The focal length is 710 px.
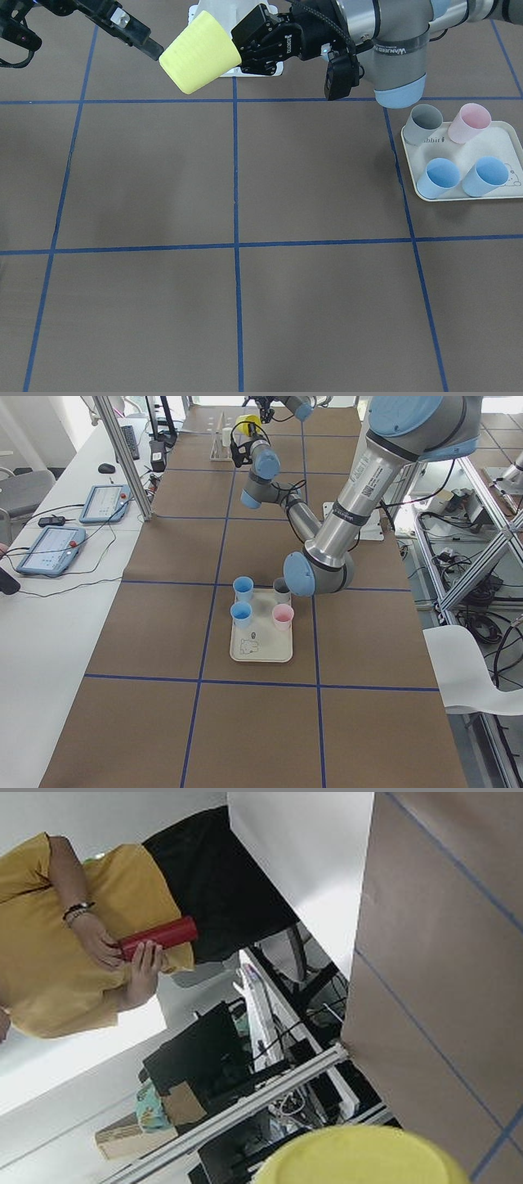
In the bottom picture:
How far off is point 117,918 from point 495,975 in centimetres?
118.3

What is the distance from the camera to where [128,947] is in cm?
178.9

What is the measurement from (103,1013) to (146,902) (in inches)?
12.03

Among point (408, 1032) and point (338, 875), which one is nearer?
point (408, 1032)

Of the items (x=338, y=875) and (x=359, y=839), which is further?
(x=338, y=875)

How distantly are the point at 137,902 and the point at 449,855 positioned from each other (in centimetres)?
116.3

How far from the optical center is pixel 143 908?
73.29 inches

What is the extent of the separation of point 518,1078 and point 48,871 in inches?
49.94

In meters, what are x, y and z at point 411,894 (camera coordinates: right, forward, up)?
(0.209, 0.967, 0.131)

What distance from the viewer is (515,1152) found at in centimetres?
107.1

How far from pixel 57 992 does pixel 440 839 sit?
3.928 feet

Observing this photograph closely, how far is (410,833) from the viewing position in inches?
35.15

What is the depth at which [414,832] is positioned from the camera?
87.9cm

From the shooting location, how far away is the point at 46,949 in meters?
1.75

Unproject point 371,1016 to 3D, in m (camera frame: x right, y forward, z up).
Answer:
(0.209, 1.340, -0.054)

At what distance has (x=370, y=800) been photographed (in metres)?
1.15

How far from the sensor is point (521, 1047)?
0.90 m

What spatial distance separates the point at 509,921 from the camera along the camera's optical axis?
2.596ft

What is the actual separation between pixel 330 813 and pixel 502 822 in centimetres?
62.4

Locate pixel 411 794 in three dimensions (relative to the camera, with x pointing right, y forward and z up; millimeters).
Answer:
(184, 844, 238)
